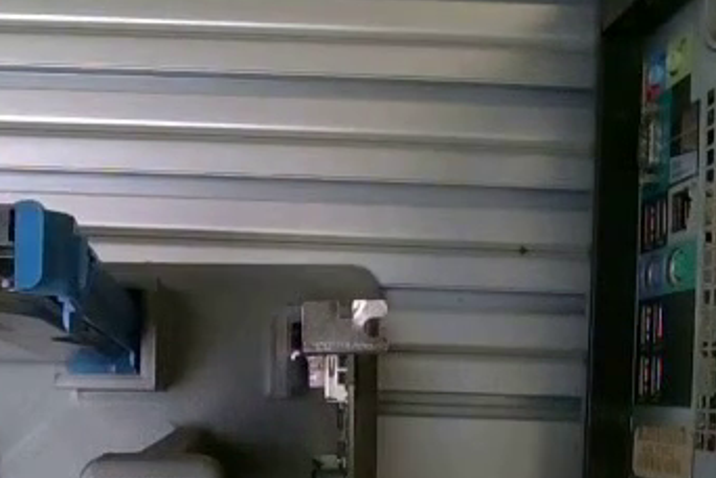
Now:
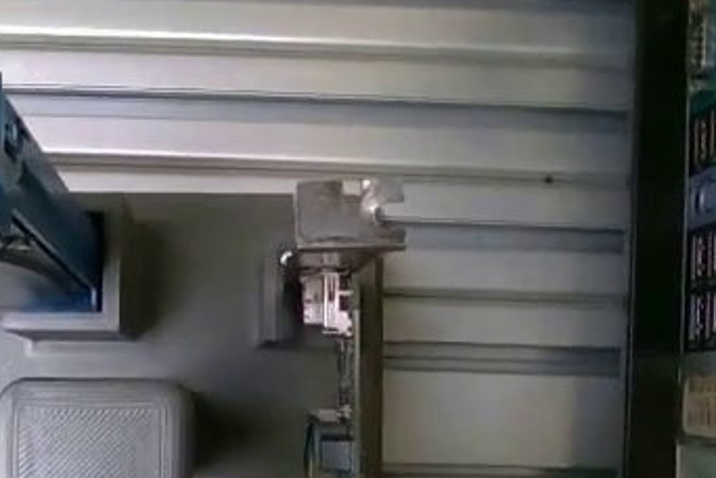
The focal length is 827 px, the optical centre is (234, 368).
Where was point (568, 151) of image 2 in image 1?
[539, 226]
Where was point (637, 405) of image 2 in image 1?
[595, 449]
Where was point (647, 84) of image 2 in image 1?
[605, 174]
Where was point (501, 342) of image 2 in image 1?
[480, 392]
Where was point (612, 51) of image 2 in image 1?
[578, 138]
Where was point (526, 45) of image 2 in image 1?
[504, 133]
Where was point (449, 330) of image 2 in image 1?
[435, 381]
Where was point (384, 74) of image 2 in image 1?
[380, 159]
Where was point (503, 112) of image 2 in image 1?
[483, 191]
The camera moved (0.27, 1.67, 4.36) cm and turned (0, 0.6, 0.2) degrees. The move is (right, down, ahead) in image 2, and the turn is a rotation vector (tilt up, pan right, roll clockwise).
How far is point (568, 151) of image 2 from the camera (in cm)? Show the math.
Match in image 1: (539, 226)
Lens distortion: small
Corrected for the turn = (539, 226) rotated by (0, -0.6, -0.2) degrees = (529, 225)
Parallax in y = 225 − 151 = 74 px
Pixels from centre = 225 − 368 = -143 px
Depth = (focal length × move down − pixels from centre × move ahead) ÷ parallax = (827 × 1.67 − (-143) × 4.36) ÷ 74 = (1381.09 − (-623.48)) ÷ 74 = 2004.57 ÷ 74 = 27.1 cm
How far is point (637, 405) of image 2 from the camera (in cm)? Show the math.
Match in image 1: (595, 449)
Lens distortion: small
Corrected for the turn = (595, 449) rotated by (0, -0.6, -0.2) degrees = (585, 447)
Parallax in x = 585 − 637 = -52 px
Pixels from centre = 585 − 234 = 351 px
Depth = (focal length × move right − pixels from centre × move ahead) ÷ parallax = (827 × 0.27 − 351 × 4.36) ÷ (-52) = (223.29 − 1530.36) ÷ (-52) = -1307.07 ÷ (-52) = 25.1 cm
